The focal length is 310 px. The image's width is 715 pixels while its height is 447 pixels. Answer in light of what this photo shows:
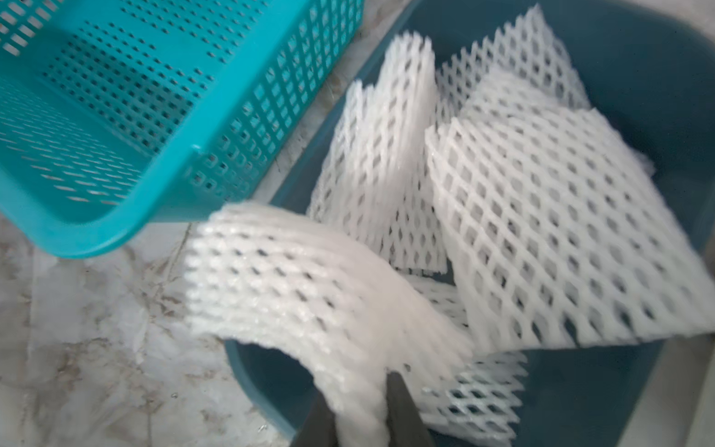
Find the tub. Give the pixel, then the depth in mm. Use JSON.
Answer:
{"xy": [691, 84], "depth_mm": 141}

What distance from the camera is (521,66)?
165 millimetres

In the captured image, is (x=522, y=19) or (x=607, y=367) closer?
(x=607, y=367)

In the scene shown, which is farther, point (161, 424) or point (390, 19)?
point (390, 19)

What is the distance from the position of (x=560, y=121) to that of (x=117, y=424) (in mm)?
306

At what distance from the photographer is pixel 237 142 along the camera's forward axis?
0.166 metres

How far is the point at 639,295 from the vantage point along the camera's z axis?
10.6 centimetres

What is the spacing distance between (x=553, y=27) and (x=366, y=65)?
0.108 metres

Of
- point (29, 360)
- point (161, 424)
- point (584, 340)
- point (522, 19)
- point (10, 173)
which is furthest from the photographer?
point (29, 360)

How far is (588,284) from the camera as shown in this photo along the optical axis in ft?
0.371

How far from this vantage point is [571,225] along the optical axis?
0.394ft

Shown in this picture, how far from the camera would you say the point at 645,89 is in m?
0.157

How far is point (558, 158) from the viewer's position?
13.1 centimetres

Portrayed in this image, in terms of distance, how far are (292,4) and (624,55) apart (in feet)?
0.555

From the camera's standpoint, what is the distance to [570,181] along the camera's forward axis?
0.126m

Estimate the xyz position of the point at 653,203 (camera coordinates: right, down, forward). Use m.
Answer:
(0.114, -0.007, 0.117)

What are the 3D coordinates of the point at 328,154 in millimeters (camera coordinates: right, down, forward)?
(-15, -33, 159)

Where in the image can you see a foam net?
[300, 284]

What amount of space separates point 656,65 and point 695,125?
3.3 cm
